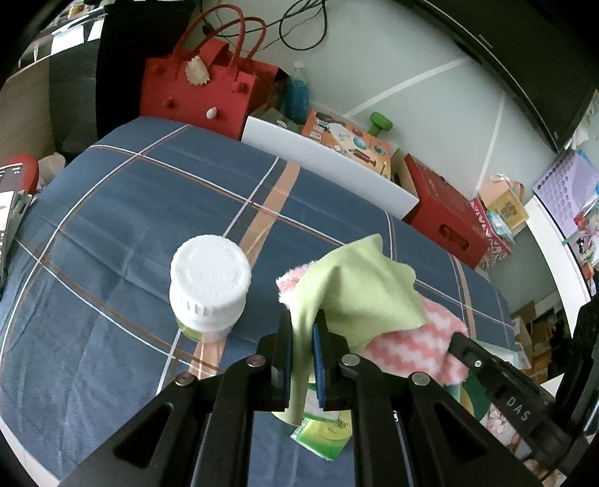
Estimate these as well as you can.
1. Point to the white-capped jar, then give the depth in inches.
(210,277), 5.0 inches
